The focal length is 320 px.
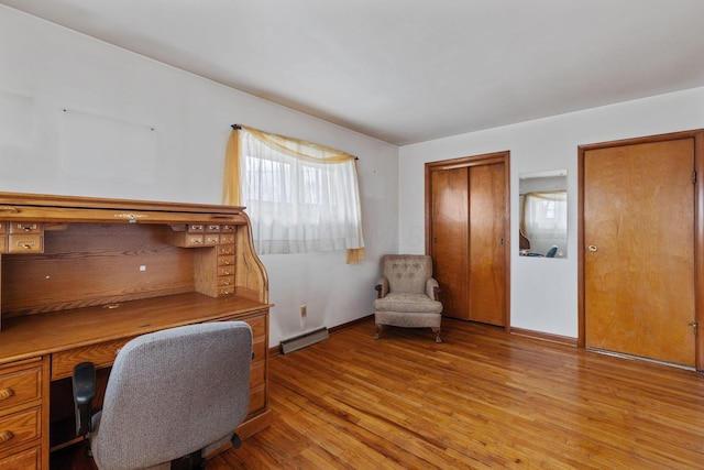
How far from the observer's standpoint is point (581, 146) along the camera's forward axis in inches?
128

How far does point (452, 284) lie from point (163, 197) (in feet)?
11.4

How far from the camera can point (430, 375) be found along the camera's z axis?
2666mm

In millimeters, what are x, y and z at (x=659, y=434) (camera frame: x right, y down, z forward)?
(1826, 1182, 1898)

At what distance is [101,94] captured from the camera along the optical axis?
2053mm

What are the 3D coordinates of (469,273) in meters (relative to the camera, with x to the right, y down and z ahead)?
(1.52, 0.50, 4.15)

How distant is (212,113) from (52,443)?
92.0 inches

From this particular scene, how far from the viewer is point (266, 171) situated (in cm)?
290

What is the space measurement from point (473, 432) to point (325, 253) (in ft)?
7.15

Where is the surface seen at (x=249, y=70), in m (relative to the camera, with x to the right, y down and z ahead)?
(-0.77, -1.23, 2.40)

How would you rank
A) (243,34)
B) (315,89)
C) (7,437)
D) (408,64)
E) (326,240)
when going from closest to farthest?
(7,437) → (243,34) → (408,64) → (315,89) → (326,240)

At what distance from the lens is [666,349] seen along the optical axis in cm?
289

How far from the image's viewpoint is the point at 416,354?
3.10m

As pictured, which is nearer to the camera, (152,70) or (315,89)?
(152,70)

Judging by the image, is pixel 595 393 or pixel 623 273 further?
pixel 623 273

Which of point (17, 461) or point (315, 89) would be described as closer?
point (17, 461)

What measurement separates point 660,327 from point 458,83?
2.86m

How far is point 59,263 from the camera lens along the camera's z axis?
1.82m

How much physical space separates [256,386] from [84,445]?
37.9 inches

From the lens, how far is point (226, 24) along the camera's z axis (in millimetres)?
1867

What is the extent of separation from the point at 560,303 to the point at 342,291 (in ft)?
7.77

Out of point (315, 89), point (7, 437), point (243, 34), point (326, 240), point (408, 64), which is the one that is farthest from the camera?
point (326, 240)

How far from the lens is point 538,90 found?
9.09 ft
